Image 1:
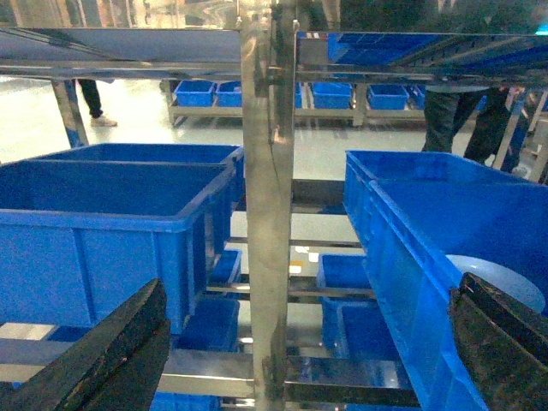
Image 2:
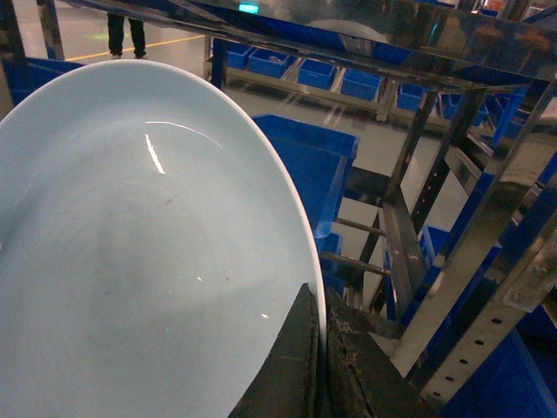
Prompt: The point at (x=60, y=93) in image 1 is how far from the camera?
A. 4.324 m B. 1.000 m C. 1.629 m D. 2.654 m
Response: B

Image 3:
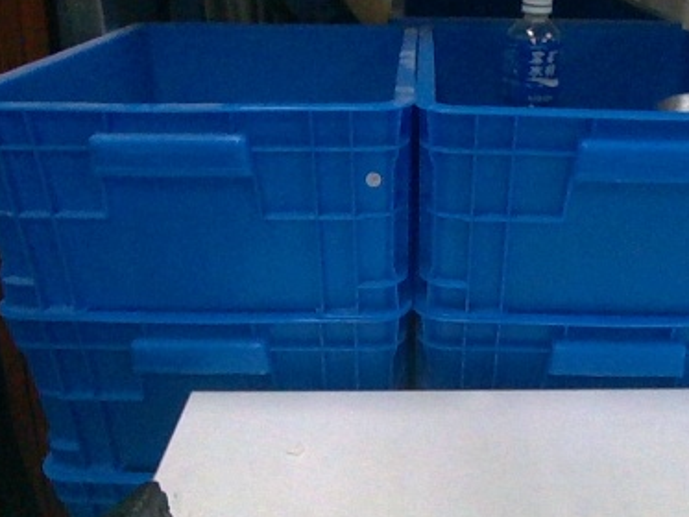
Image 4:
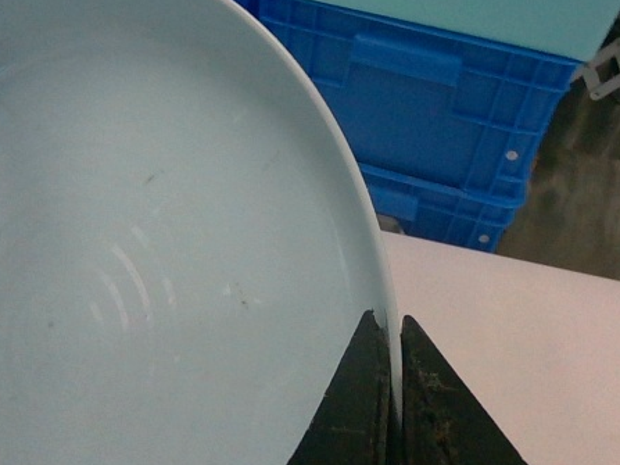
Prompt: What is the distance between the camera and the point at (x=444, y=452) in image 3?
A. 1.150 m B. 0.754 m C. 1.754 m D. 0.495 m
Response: D

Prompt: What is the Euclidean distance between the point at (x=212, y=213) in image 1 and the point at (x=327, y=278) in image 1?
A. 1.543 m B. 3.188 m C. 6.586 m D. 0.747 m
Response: D

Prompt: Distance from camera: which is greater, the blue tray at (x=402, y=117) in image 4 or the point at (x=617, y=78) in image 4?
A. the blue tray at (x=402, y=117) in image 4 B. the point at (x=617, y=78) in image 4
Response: B

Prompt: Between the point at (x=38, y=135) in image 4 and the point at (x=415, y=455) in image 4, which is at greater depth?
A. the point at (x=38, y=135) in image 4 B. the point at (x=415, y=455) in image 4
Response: A

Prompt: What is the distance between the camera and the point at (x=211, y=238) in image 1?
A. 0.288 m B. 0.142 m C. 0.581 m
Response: C

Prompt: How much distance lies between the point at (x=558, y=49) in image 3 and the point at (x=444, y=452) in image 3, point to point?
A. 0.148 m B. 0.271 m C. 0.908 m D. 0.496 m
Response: D

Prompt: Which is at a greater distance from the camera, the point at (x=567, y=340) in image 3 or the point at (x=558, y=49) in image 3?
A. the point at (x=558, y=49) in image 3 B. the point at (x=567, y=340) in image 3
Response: A

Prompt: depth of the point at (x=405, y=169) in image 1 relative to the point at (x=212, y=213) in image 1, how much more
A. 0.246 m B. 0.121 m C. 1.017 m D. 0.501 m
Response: D

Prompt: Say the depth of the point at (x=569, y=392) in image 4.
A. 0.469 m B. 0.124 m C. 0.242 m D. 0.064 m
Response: A

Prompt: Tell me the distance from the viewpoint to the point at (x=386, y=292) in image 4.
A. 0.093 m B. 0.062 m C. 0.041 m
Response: A

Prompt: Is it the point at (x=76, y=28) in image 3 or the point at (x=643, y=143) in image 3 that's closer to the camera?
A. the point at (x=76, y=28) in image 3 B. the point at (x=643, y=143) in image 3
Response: B

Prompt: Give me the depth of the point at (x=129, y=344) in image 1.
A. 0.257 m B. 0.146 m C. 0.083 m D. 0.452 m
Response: C

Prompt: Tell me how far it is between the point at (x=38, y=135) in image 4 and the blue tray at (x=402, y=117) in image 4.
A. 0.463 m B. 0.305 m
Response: A

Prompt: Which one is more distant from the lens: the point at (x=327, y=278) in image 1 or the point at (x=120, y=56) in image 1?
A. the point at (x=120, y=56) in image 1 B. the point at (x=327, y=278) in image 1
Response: B

